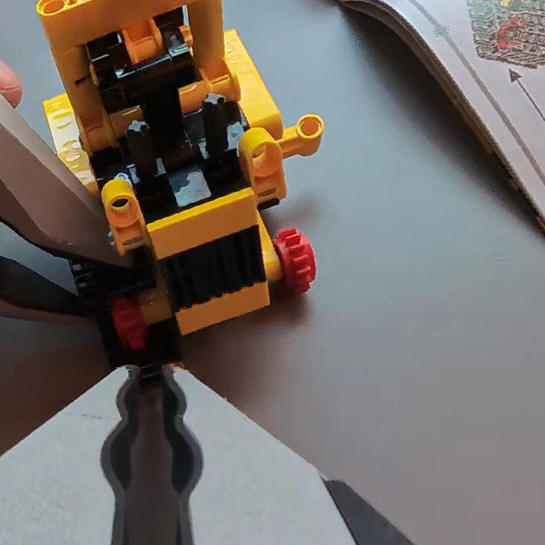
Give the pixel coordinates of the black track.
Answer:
[158, 348]

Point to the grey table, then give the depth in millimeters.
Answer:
[501,482], 142 millimeters

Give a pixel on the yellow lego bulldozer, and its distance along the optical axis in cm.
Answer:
[179,146], 14.6 cm

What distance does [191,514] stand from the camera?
0.082m

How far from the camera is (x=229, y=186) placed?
0.139m

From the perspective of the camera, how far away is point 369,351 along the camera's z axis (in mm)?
162

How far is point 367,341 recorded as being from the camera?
164 mm
